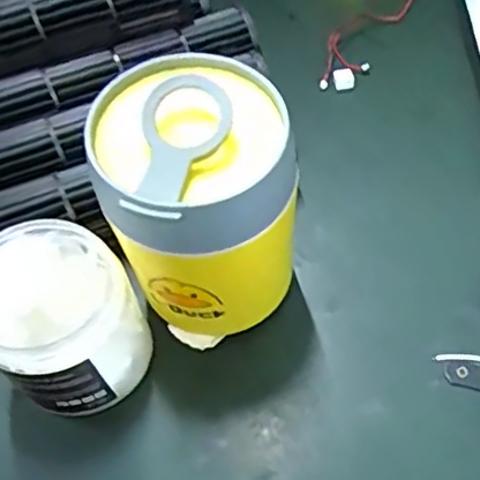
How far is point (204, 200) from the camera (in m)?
0.308
